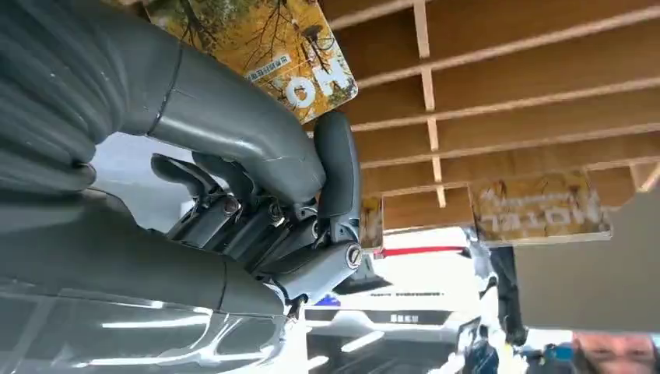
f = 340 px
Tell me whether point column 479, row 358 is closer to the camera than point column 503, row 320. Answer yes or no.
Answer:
No
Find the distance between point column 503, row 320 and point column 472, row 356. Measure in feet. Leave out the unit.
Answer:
10.3
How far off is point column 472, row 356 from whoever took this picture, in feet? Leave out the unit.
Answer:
14.1
